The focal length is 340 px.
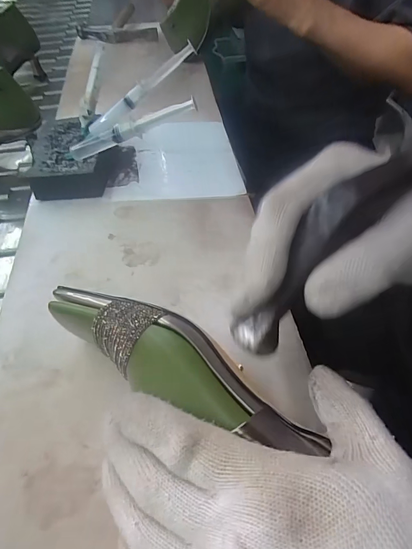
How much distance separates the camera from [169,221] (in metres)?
0.360

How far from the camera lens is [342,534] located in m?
0.125

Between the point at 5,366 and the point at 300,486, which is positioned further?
the point at 5,366

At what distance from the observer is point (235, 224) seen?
0.354m

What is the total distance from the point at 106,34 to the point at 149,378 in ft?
2.585

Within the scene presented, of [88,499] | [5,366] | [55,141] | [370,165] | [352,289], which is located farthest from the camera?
[55,141]

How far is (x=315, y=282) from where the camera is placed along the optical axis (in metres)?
0.161

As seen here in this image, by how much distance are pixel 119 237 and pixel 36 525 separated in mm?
240

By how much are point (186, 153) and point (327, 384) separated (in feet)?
1.165

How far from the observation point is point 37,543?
192 mm

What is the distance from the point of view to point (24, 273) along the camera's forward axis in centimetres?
31.8

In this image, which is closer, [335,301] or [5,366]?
[335,301]

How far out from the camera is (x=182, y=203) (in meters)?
0.381

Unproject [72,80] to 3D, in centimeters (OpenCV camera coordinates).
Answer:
(-24.8, -36.1, 62.5)

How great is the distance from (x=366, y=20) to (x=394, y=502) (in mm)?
664

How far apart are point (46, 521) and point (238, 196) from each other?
1.071ft

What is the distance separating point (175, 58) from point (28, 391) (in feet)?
1.134

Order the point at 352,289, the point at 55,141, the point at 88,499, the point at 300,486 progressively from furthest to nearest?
the point at 55,141
the point at 88,499
the point at 352,289
the point at 300,486

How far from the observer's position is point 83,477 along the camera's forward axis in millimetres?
215

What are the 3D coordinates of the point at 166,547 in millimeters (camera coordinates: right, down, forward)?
(-18, 122, 151)

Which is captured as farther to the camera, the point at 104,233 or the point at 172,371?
the point at 104,233

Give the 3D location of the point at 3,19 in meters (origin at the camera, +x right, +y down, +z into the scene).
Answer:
(-0.380, -0.478, 0.629)

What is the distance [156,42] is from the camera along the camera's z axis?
722 millimetres
